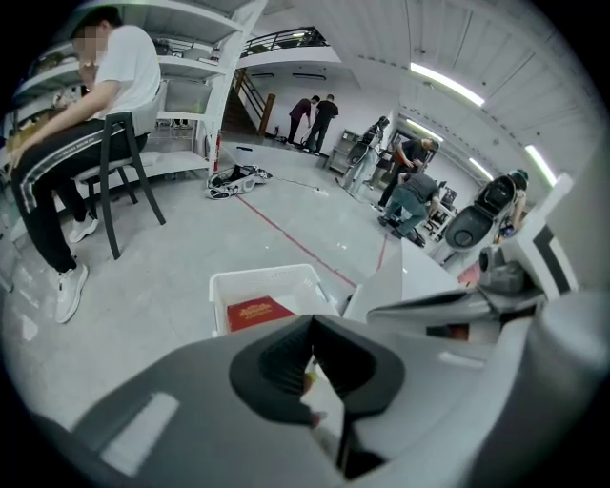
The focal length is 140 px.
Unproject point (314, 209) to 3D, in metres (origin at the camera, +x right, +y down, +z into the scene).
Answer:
(0.045, -0.352, 1.445)

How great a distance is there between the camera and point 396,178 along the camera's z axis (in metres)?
2.233

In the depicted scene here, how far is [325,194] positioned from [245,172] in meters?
1.088

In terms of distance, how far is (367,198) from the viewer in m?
2.846

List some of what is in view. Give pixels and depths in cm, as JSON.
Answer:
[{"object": "basket", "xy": [275, 279], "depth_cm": 50.9}]

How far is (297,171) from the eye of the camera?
2467 mm

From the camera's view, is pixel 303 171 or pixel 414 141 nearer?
pixel 414 141

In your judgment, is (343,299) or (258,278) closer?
(258,278)

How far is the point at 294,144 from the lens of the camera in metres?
3.829

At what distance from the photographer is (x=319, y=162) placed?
3594 millimetres

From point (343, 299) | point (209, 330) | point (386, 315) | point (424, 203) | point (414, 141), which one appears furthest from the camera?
point (414, 141)

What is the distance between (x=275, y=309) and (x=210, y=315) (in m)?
0.280

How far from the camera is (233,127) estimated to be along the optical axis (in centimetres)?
290.8

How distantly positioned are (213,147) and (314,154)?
9.224 ft

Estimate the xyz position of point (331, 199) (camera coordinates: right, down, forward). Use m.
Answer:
(0.290, -0.594, 1.883)

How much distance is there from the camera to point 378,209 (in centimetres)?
246.5

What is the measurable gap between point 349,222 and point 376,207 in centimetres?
129.7

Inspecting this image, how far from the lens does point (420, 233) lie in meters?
2.553
